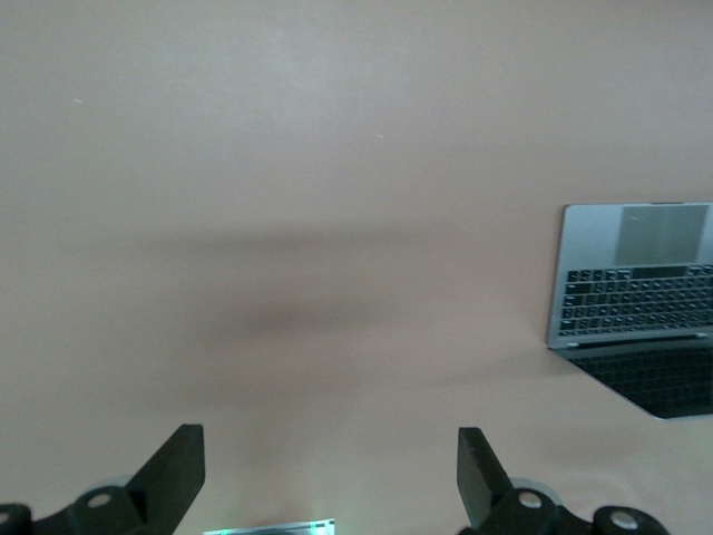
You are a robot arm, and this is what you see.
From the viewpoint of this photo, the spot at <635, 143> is 56.4 centimetres away.
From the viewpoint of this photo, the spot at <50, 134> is 46.0 centimetres away.
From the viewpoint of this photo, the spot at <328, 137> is 50.4 centimetres away.
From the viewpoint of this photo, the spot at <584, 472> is 71.2 centimetres away.
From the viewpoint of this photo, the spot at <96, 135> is 46.7 centimetres away.
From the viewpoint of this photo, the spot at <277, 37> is 46.7 centimetres away.
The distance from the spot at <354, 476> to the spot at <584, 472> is 38.8 centimetres.
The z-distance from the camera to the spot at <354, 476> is 64.5 centimetres.
